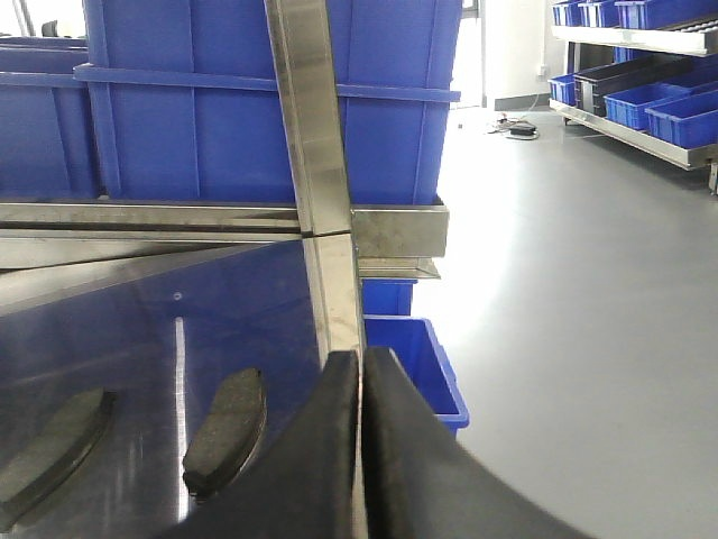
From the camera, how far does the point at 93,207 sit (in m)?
0.687

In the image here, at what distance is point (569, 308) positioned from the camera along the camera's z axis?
2058 millimetres

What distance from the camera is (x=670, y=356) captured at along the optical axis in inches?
68.67

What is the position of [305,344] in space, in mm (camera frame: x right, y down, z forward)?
(-46, 75, 458)

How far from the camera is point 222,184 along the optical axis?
0.736 metres

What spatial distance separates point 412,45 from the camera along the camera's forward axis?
0.692m

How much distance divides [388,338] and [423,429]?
1.216 metres

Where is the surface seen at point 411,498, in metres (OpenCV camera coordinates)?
(0.006, 0.029, 0.066)

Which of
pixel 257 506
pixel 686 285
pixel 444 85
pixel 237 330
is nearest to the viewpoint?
pixel 257 506

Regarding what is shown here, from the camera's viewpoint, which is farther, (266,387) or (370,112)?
(370,112)

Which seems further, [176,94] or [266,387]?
[176,94]

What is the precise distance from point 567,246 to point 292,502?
2647mm

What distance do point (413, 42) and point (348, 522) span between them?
695mm

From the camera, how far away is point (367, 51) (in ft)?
2.255

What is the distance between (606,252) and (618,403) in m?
1.027

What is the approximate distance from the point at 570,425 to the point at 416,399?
1.585 meters

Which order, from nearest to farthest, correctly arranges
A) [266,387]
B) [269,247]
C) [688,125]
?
[266,387] < [269,247] < [688,125]

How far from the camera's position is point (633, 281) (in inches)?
86.16

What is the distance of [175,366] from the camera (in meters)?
0.442

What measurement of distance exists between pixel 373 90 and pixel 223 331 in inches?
14.40

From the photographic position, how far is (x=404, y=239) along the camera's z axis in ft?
2.438

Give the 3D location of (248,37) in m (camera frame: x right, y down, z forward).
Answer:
(-0.135, -0.258, 0.665)

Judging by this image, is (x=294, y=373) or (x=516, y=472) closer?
(x=294, y=373)
